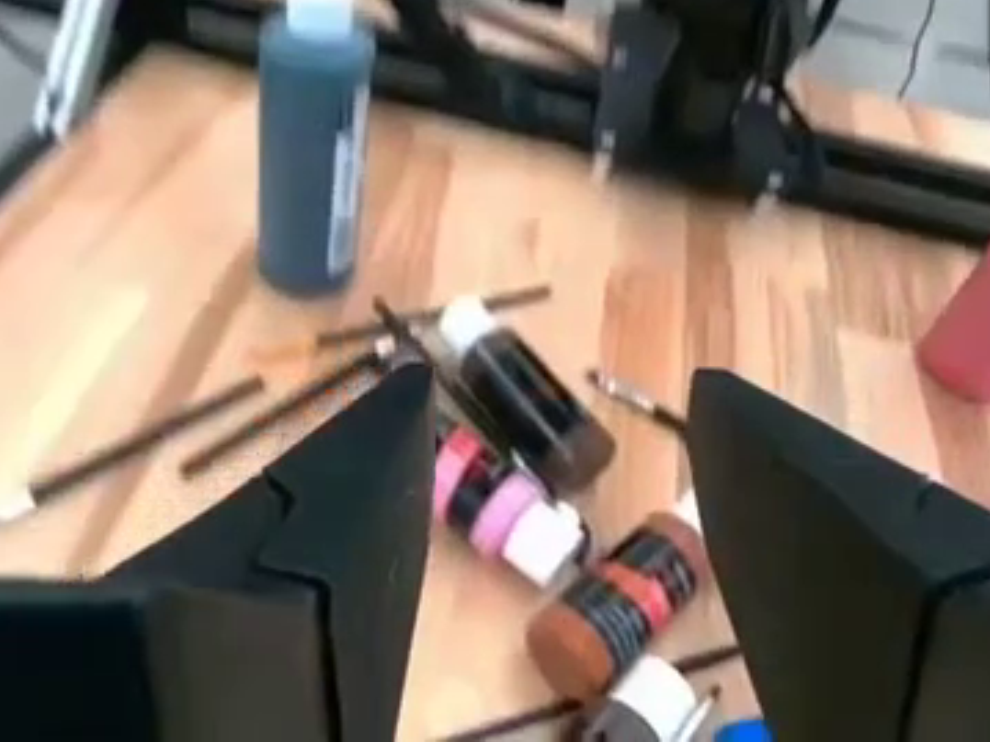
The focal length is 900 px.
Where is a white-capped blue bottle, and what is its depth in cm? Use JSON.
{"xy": [318, 42], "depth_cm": 36.7}
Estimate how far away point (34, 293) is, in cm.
42.5
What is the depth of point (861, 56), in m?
2.641
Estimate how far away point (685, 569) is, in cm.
34.3
